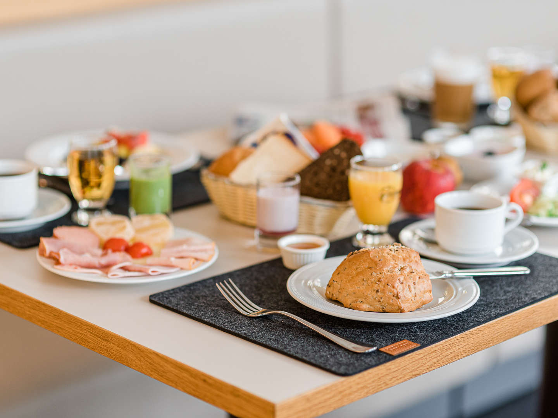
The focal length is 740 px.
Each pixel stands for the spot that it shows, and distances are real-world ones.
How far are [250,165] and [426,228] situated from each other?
0.35 metres

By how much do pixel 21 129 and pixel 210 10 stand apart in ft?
2.68

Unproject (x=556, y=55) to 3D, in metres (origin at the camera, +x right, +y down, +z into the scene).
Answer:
(1.40, -0.78, 3.76)

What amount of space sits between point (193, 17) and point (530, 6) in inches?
76.6

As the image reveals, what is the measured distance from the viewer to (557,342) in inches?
65.2

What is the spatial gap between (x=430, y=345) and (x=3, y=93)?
1668mm

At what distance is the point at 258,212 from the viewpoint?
1.27 metres

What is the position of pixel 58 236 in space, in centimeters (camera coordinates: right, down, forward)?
(-36, 4, 120)

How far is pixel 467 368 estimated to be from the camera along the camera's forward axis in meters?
2.39

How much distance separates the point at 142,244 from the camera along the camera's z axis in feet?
3.89

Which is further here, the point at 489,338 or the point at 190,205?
the point at 190,205

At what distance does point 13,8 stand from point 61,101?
0.31m

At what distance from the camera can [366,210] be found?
1.25 m

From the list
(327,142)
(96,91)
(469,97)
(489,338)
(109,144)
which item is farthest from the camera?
(96,91)

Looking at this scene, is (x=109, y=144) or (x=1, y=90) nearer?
(x=109, y=144)

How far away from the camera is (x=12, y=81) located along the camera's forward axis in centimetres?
216

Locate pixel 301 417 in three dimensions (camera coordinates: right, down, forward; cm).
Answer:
(2, 22, 79)

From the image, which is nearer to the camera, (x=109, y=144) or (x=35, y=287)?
(x=35, y=287)

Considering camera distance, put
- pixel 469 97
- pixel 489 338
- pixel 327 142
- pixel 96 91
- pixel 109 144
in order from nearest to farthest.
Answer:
pixel 489 338, pixel 109 144, pixel 327 142, pixel 469 97, pixel 96 91

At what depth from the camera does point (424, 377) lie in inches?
90.0

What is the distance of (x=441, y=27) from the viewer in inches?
134

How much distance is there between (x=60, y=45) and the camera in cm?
225

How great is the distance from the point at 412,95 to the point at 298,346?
156 cm
